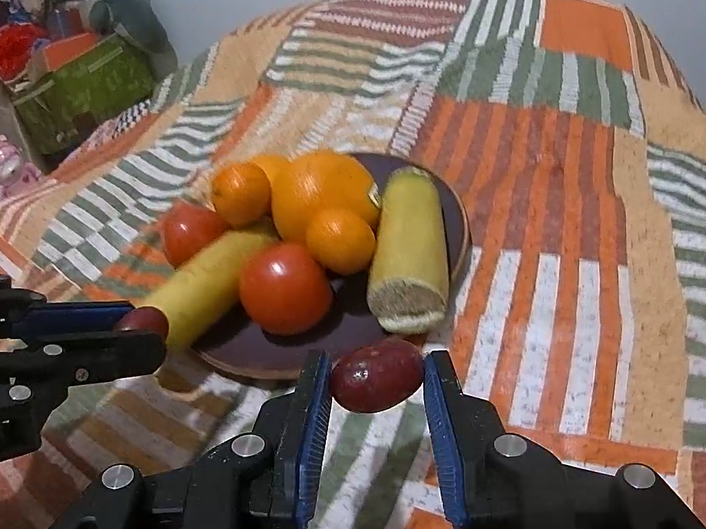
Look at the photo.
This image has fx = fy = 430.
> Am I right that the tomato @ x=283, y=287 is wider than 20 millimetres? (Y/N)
Y
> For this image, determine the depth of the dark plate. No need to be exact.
around 228 millimetres
